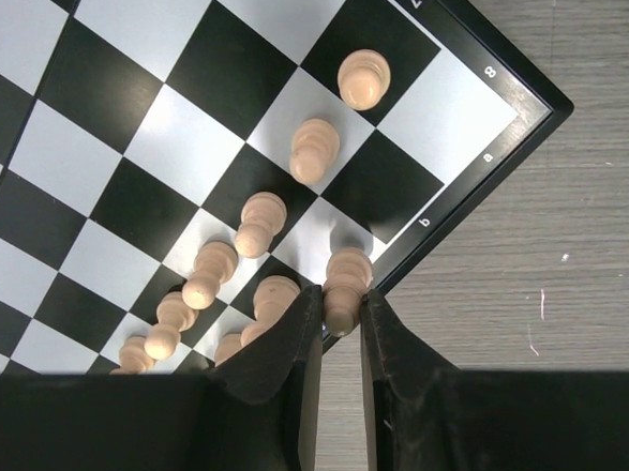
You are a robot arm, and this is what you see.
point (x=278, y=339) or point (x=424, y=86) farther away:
point (x=424, y=86)
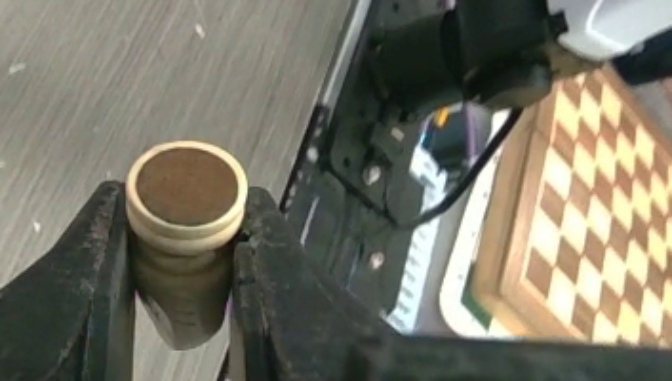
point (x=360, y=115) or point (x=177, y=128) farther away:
point (x=360, y=115)
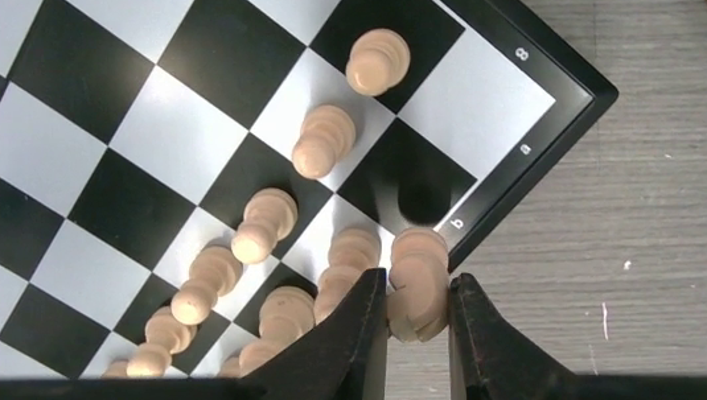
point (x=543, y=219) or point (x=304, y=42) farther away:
point (x=543, y=219)
